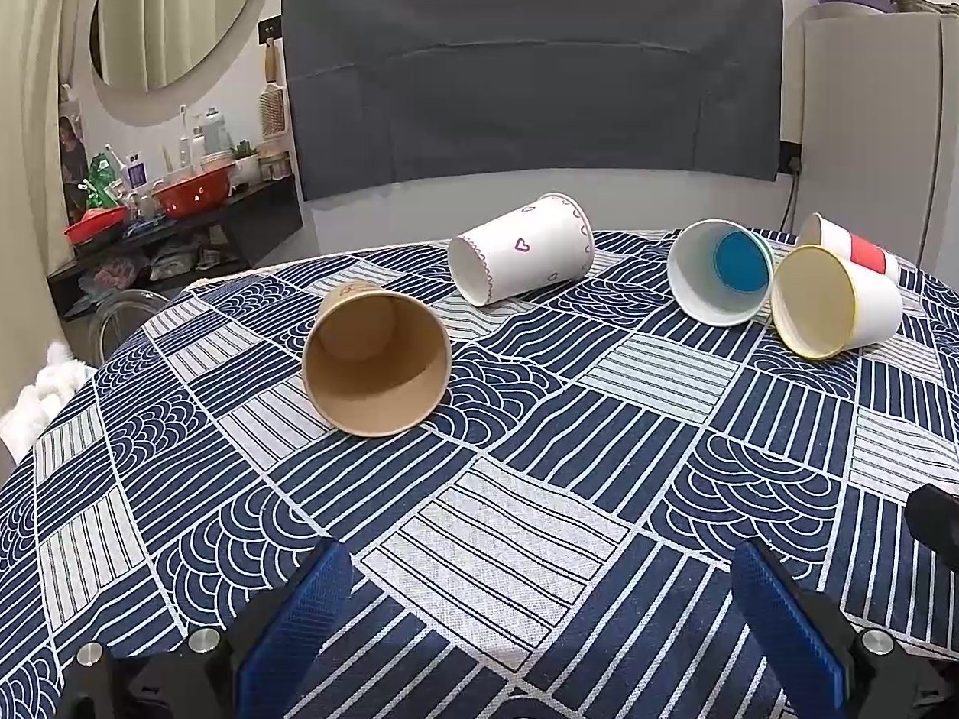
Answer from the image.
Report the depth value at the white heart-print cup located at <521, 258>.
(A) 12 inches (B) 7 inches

(A) 12 inches

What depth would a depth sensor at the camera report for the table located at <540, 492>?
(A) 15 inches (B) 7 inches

(B) 7 inches

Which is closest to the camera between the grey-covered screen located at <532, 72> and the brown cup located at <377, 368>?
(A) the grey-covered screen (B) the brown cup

(B) the brown cup

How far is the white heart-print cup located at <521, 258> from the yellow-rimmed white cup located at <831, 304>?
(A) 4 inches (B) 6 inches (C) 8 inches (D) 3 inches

(C) 8 inches

